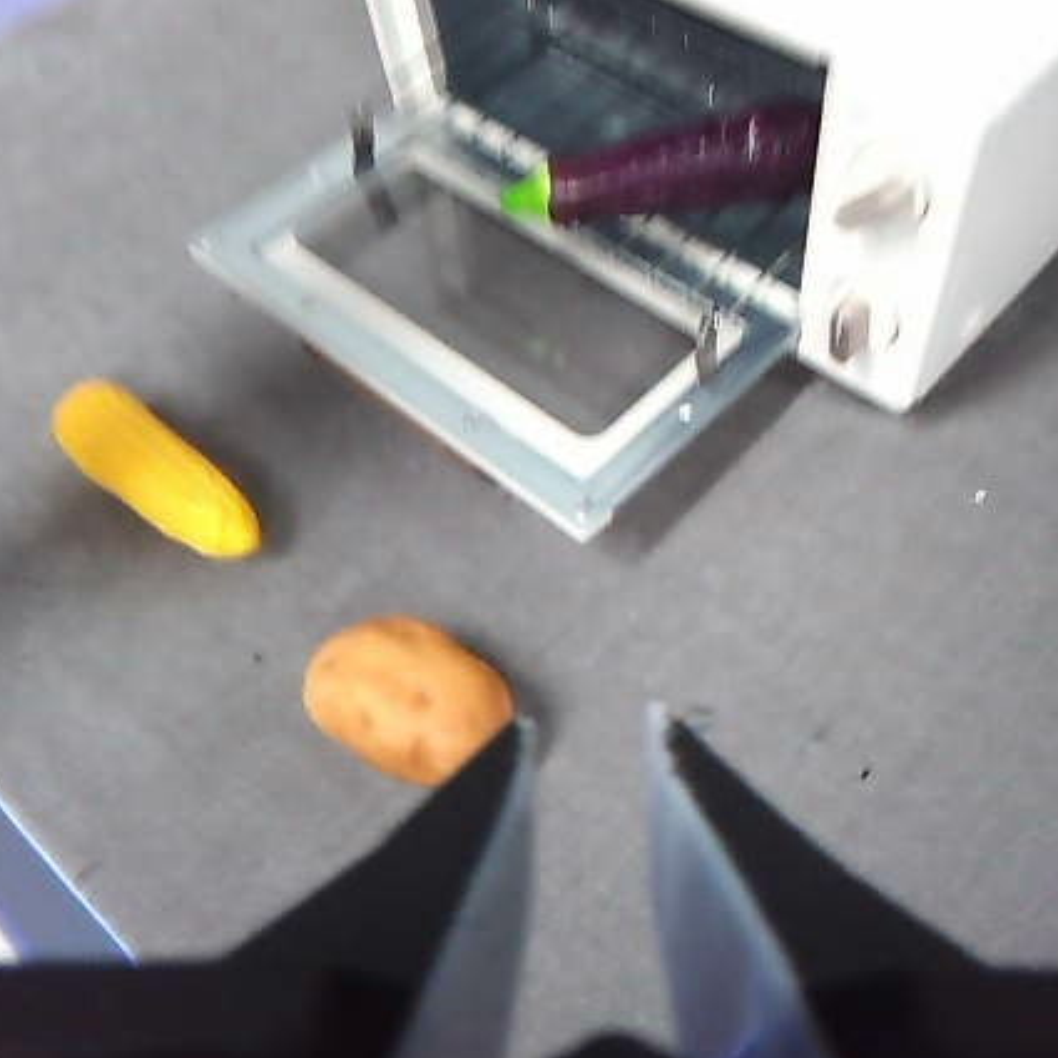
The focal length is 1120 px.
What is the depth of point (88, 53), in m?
0.769
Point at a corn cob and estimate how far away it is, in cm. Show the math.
Location: (153, 469)
Opposite edges: (130, 508), (186, 441)
Apparent size = √((186 − 130)² + (508 − 441)²) = 87 px
Real size ≈ 4.1 cm
Distance = focal length × real size / apparent size = 1120 × 4.1 / 87 = 52.8 cm
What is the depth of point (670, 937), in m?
0.110
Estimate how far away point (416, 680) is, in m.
0.451
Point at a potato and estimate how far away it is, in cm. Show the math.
Location: (407, 698)
Opposite edges: (362, 760), (449, 633)
Apparent size = √((449 − 362)² + (760 − 633)²) = 154 px
Real size ≈ 6.2 cm
Distance = focal length × real size / apparent size = 1120 × 6.2 / 154 = 45.1 cm
